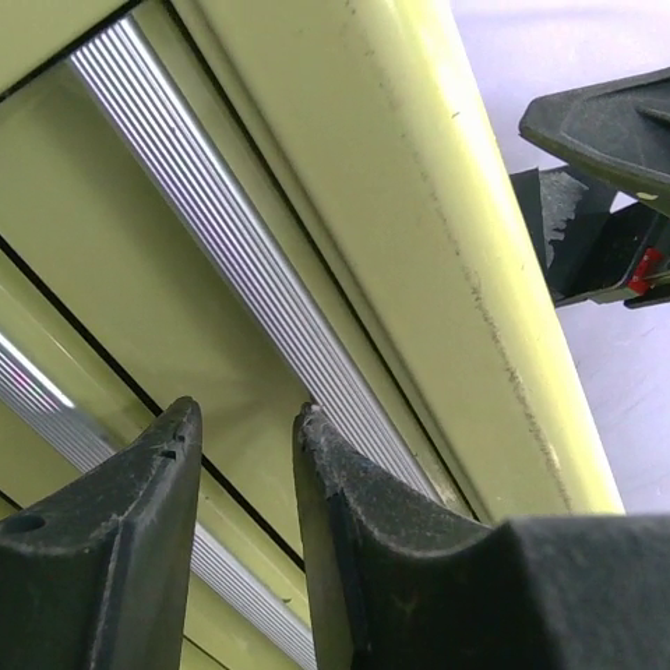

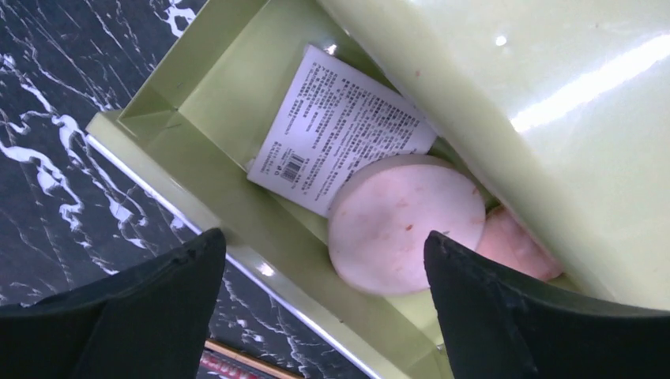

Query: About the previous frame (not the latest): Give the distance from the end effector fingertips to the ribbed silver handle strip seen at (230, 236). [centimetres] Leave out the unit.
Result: 5.0
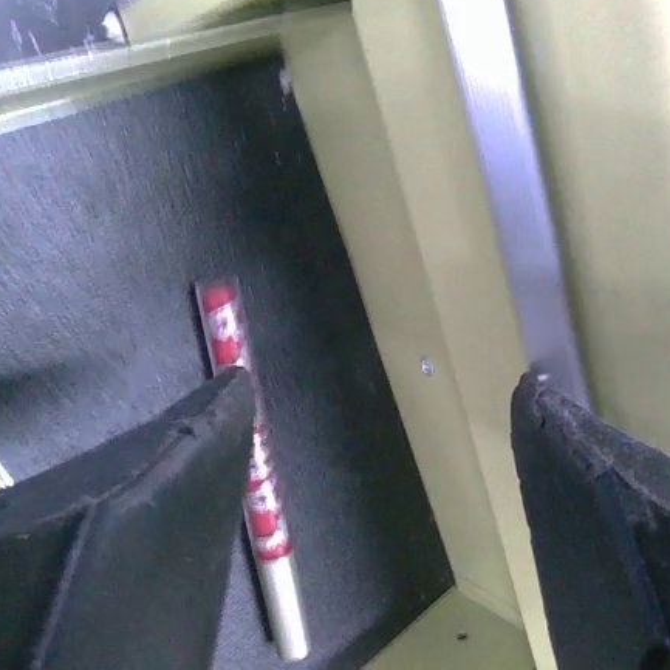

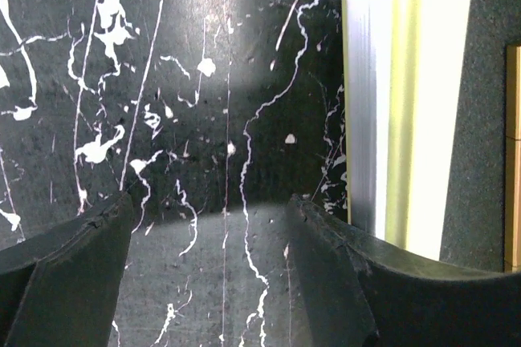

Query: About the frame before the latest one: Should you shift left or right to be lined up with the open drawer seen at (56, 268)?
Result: left
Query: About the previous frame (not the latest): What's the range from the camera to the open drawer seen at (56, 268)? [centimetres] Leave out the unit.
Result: 19.5
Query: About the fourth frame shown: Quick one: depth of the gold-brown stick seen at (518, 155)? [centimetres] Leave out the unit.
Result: 15.6
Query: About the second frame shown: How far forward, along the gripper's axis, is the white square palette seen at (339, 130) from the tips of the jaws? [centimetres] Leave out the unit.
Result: 5.5
